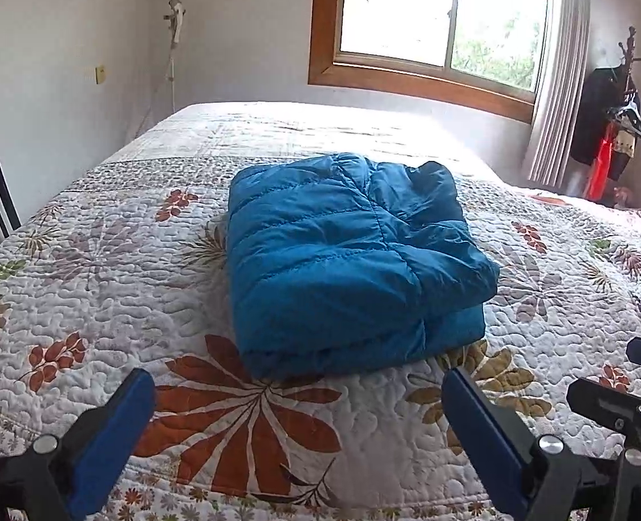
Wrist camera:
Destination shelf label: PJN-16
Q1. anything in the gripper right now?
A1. nothing, fingers are open

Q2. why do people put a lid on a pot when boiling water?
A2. The lid keeps heat in, so the water boils faster.

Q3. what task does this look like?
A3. It looks like a garment is being folded or handled on a surface.

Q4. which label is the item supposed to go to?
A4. It should go to the shelf labelled PJN-16.

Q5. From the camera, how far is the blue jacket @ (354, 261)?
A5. I'd estimate 271 mm.

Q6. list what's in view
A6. folded blue puffy item, floral bedspread, bed, window, curtain, hanging clothes, gripper fingers

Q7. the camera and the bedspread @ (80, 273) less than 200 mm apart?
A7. no

